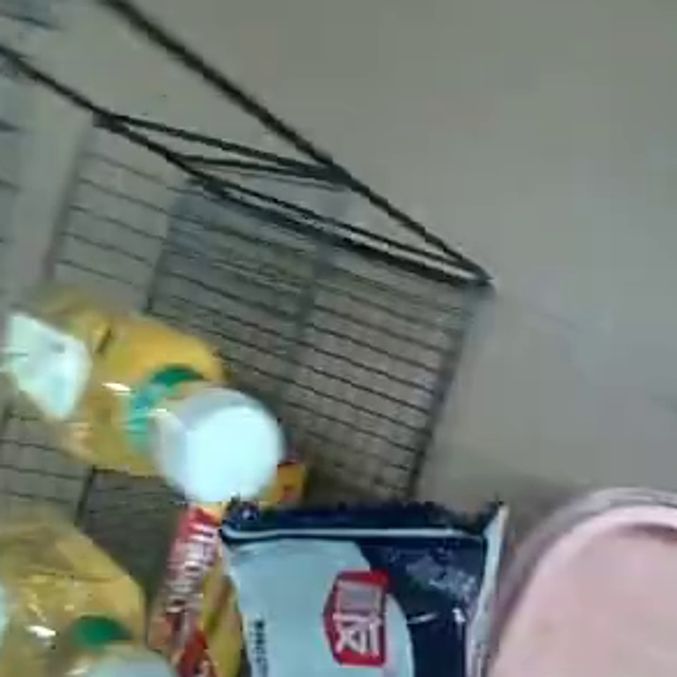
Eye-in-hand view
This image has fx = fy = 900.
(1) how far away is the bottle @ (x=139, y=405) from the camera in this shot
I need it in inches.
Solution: Around 12.7 inches.
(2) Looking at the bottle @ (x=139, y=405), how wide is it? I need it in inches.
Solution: Around 2.3 inches.
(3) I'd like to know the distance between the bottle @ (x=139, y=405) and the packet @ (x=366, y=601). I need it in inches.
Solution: Around 9.1 inches.
